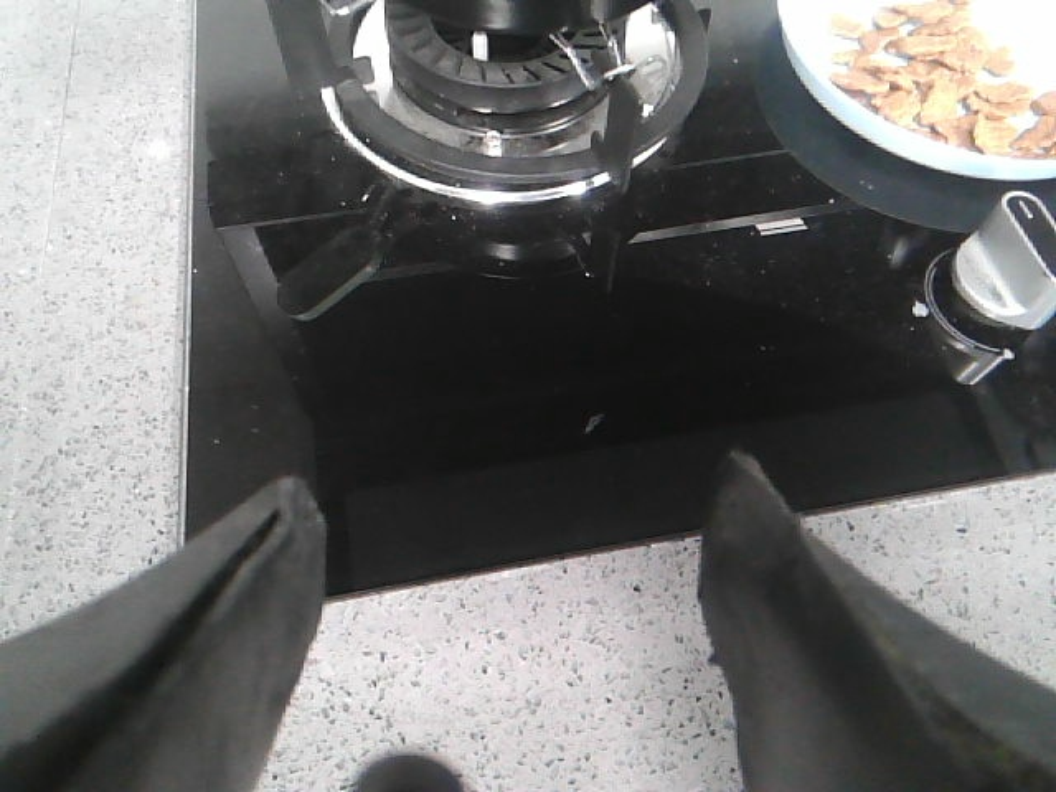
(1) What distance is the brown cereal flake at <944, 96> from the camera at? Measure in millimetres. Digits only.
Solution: 376
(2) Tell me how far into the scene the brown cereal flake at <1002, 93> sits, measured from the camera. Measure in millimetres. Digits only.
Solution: 379
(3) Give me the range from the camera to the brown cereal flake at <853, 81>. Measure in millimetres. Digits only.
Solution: 380
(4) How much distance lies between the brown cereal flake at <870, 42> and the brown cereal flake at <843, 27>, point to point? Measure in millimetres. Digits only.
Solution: 15
